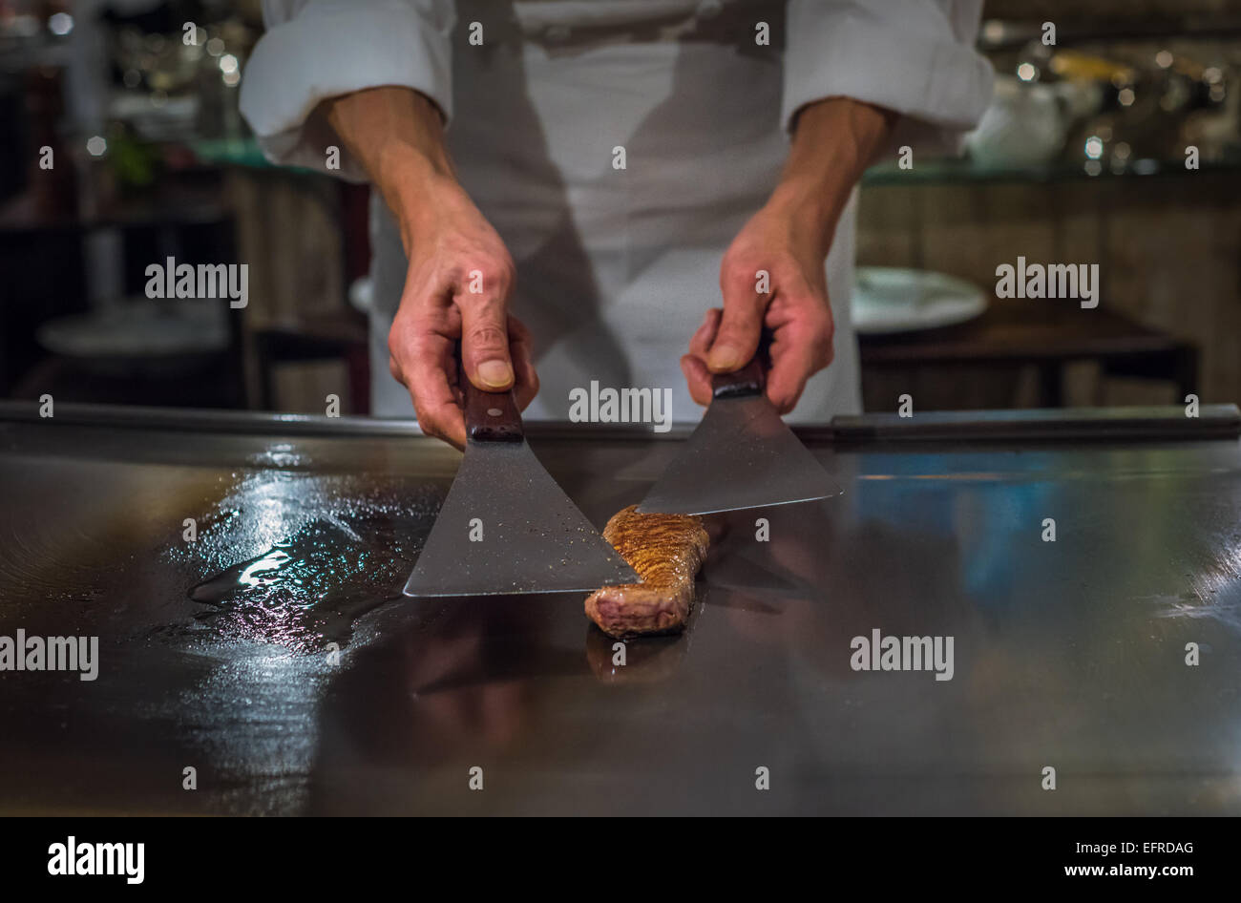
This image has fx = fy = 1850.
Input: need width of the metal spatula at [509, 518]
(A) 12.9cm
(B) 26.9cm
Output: (A) 12.9cm
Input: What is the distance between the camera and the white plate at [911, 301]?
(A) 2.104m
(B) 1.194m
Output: (A) 2.104m
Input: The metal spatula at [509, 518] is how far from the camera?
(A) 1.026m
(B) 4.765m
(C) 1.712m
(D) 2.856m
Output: (A) 1.026m
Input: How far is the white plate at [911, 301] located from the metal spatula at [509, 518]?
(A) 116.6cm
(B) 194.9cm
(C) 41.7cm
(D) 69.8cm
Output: (A) 116.6cm
